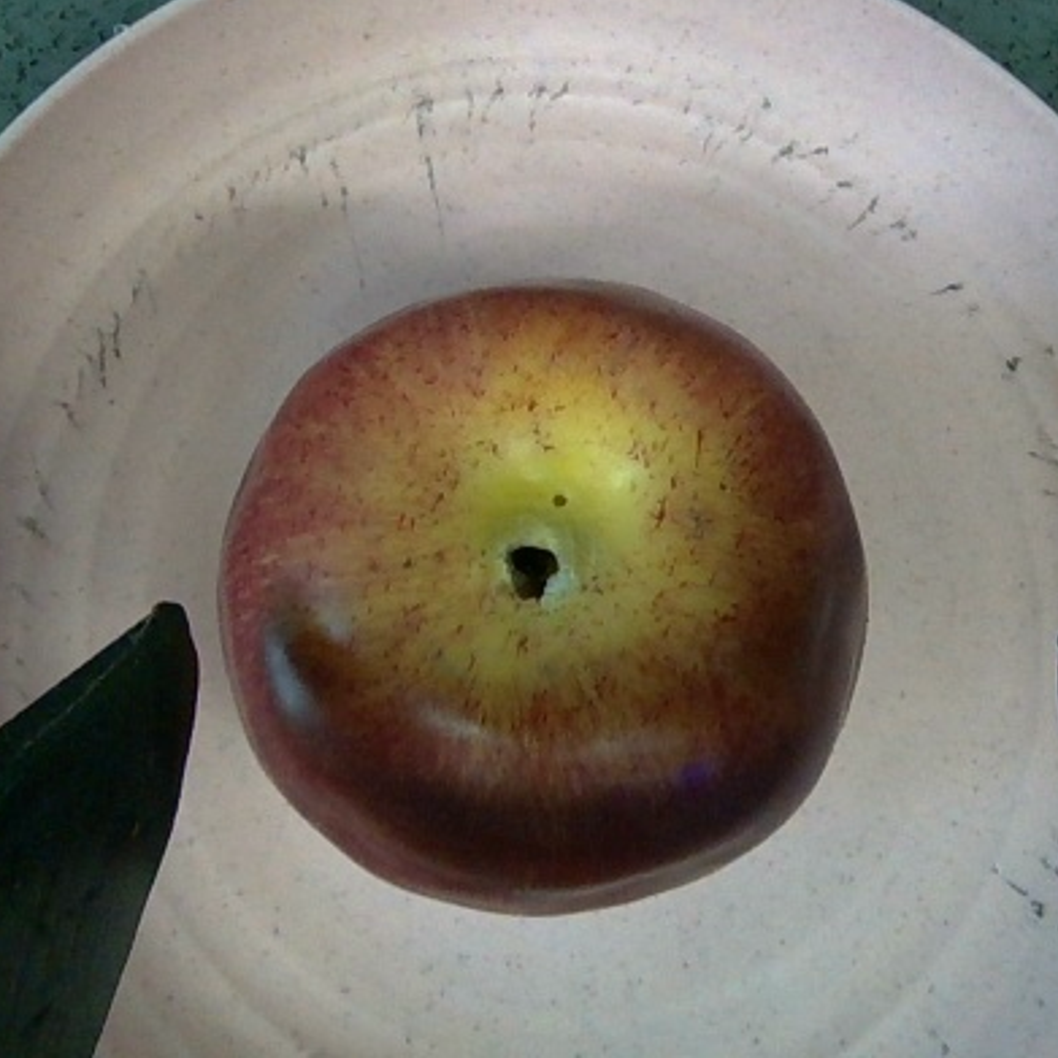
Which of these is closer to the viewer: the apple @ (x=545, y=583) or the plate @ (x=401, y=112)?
the apple

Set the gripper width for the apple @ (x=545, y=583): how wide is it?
about 7.0 centimetres

